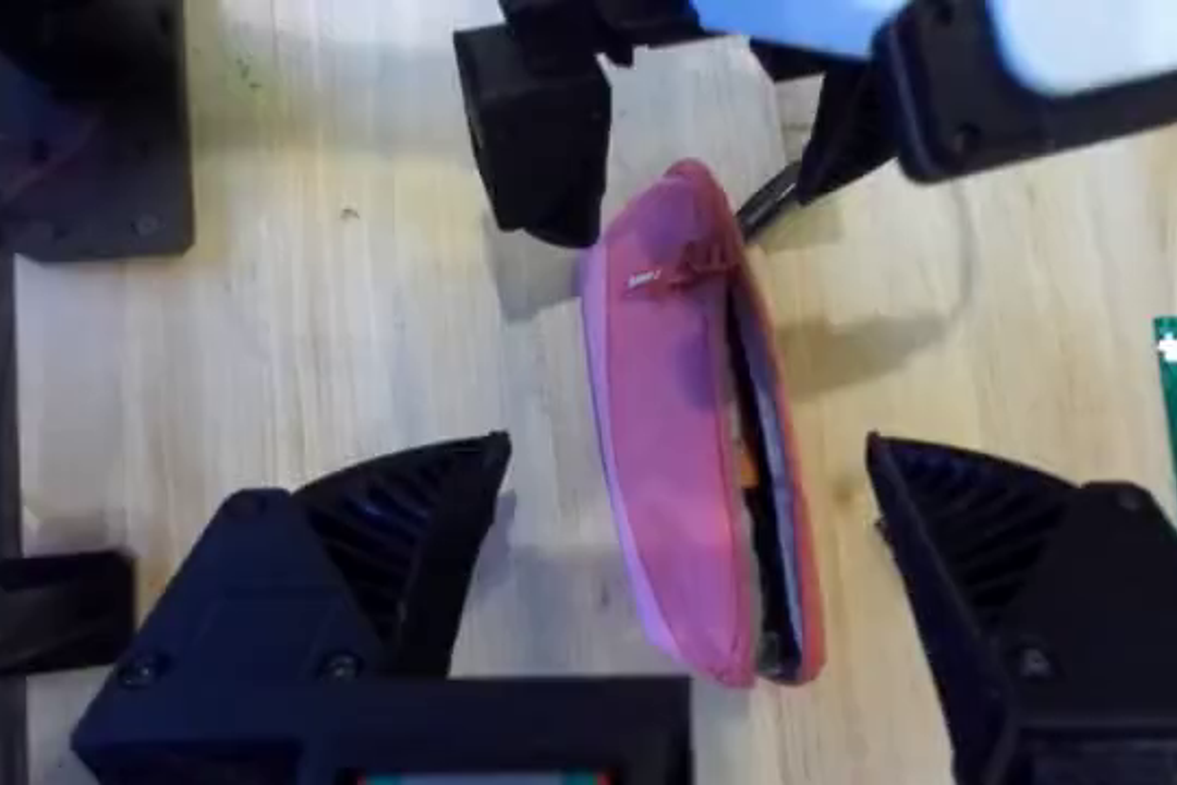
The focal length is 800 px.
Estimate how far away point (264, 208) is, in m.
0.370
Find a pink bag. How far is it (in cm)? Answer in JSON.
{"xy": [698, 445], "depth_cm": 31.8}
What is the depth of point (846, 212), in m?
0.432
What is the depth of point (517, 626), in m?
0.369
